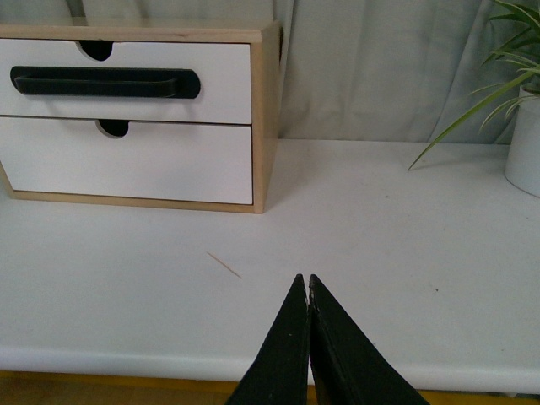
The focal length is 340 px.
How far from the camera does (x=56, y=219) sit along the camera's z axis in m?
0.416

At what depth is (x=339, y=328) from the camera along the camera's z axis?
0.075 metres

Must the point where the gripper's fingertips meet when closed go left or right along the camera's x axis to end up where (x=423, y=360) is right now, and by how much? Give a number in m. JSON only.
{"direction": "right", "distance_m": 0.110}

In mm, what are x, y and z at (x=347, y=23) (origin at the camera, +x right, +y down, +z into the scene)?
(122, -292, 530)

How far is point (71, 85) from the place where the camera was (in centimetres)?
33.4

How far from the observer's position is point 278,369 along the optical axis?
0.063 m

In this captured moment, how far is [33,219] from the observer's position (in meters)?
0.416

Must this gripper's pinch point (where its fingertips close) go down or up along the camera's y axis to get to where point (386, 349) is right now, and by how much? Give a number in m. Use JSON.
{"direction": "down", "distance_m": 0.091}

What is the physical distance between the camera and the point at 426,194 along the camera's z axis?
18.97 inches

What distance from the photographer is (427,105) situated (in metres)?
0.603

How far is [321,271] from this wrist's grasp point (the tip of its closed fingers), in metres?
0.251

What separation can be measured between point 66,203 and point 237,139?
0.257 meters

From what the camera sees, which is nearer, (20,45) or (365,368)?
(365,368)

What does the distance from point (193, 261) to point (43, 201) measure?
25.7cm

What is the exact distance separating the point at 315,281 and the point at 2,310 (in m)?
0.330

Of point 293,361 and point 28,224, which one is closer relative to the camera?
point 293,361

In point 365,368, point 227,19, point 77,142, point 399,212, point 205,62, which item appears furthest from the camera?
point 227,19

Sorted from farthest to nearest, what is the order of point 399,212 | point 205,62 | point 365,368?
point 399,212, point 205,62, point 365,368

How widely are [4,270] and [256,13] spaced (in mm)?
488

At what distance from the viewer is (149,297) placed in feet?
1.024

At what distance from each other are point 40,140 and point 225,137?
0.743 ft

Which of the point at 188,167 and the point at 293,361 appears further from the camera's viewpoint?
the point at 188,167

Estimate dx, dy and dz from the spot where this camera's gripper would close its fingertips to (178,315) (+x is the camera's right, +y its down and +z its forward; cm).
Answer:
(-8.9, 7.3, 19.4)

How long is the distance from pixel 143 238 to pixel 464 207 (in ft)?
1.370

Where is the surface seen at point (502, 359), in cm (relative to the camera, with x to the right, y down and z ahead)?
(18.0, 11.9, 25.8)

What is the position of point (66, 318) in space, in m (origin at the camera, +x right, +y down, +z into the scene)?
(-0.178, 0.098, 0.290)

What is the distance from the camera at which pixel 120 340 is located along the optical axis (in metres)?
0.272
